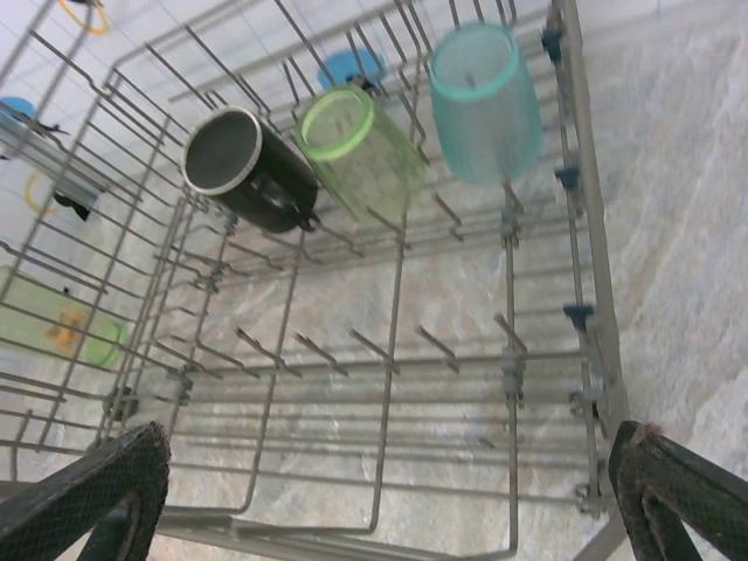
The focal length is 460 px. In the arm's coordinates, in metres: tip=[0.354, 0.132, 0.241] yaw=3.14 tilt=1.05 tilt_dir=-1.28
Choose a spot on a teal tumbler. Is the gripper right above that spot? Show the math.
Teal tumbler: pixel (485, 98)
Spot straight below the gripper: (564, 512)
Gap right in the image: about 0.017 m (measured in the arm's xy plane; from this camera angle, the point appears left of the landing spot)
Gap up in the image: about 0.210 m
Image right, in the arm's axes = (cos(yaw), sin(yaw)) = (cos(3.14), sin(3.14)) = (-1.000, 0.002)
Image up, in the arm's axes = (-sin(yaw), cos(yaw)) = (-0.002, -1.000)
Move = gap right * image right + gap up * image up = 0.017 * (-1.000, 0.002) + 0.210 * (-0.002, -1.000) = (-0.017, -0.210) m
Target = tip + move = (0.354, 0.132) + (-0.017, -0.210) = (0.337, -0.078) m
Distance to move = sqrt((-0.017)^2 + (-0.210)^2) = 0.211 m
Lined up (within 0.02 m)? 0.211 >= 0.02, so no
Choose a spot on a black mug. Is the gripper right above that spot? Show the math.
Black mug: pixel (251, 170)
Spot straight below the gripper: (564, 512)
Gap right in the image: about -0.170 m
Gap up in the image: about 0.241 m
Image right, in the arm's axes = (cos(yaw), sin(yaw)) = (cos(3.14), sin(3.14)) = (-1.000, 0.002)
Image up, in the arm's axes = (-sin(yaw), cos(yaw)) = (-0.002, -1.000)
Move = gap right * image right + gap up * image up = -0.170 * (-1.000, 0.002) + 0.241 * (-0.002, -1.000) = (0.170, -0.241) m
Target = tip + move = (0.354, 0.132) + (0.170, -0.241) = (0.524, -0.109) m
Distance to move = sqrt(0.170^2 + (-0.241)^2) = 0.295 m
Lined up (within 0.02 m)? 0.295 >= 0.02, so no
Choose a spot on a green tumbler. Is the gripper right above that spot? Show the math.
Green tumbler: pixel (357, 145)
Spot straight below the gripper: (564, 512)
Gap right in the image: about -0.077 m
Gap up in the image: about 0.227 m
Image right, in the arm's axes = (cos(yaw), sin(yaw)) = (cos(3.14), sin(3.14)) = (-1.000, 0.002)
Image up, in the arm's axes = (-sin(yaw), cos(yaw)) = (-0.002, -1.000)
Move = gap right * image right + gap up * image up = -0.077 * (-1.000, 0.002) + 0.227 * (-0.002, -1.000) = (0.077, -0.227) m
Target = tip + move = (0.354, 0.132) + (0.077, -0.227) = (0.431, -0.095) m
Distance to move = sqrt(0.077^2 + (-0.227)^2) = 0.240 m
Lined up (within 0.02 m)? 0.240 >= 0.02, so no
